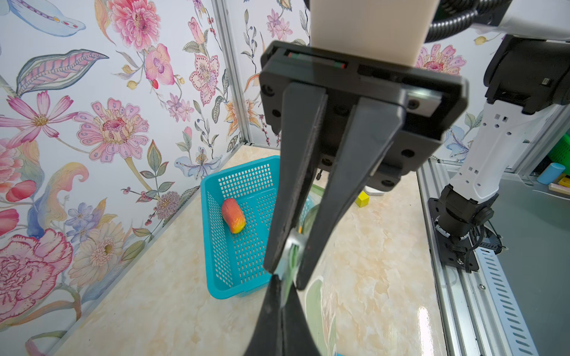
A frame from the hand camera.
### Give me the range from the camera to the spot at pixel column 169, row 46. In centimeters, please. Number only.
56.2

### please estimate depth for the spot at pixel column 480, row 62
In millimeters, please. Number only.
549

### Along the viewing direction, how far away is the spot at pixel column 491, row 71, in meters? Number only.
0.306

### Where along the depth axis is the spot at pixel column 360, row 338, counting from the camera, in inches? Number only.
14.8

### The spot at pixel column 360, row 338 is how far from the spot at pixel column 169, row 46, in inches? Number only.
31.6

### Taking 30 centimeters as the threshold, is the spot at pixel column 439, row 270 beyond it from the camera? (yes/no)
Yes.

